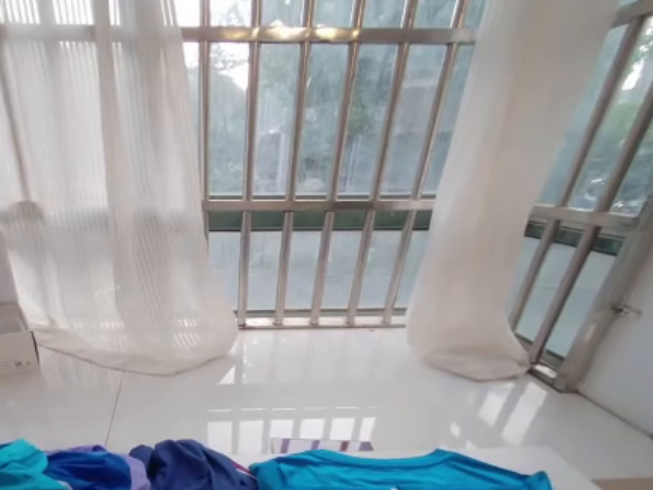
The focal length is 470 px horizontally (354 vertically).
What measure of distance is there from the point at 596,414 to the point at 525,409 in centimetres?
18.0

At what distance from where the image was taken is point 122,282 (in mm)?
997

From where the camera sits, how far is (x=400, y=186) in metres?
1.267

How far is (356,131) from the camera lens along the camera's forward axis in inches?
47.14

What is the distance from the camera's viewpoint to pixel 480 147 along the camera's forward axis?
1125 mm

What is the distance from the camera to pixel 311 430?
1.456 m

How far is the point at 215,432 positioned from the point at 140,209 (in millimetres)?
960

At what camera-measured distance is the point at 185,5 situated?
3.246ft

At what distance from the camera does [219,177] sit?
44.72 inches

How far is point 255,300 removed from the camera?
4.039 feet

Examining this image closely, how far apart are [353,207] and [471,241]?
28.8 centimetres

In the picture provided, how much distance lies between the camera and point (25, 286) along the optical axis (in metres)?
1.040

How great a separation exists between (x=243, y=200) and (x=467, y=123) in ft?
1.604

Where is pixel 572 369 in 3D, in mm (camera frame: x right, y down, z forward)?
(477, 335, 1032)

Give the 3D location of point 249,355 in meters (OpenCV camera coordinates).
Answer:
(-0.211, 0.403, 1.274)

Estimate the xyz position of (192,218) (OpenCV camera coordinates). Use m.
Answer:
(-0.293, -0.079, 1.027)

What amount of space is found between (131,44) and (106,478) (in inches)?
38.87

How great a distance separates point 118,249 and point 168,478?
0.689 meters
